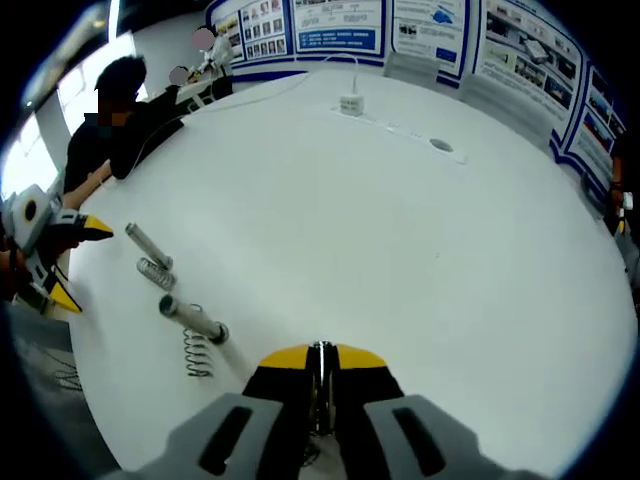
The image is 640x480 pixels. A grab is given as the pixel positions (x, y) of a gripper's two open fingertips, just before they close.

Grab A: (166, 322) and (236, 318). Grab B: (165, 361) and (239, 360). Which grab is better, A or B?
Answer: A

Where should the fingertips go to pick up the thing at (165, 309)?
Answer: [[187, 347], [209, 299]]

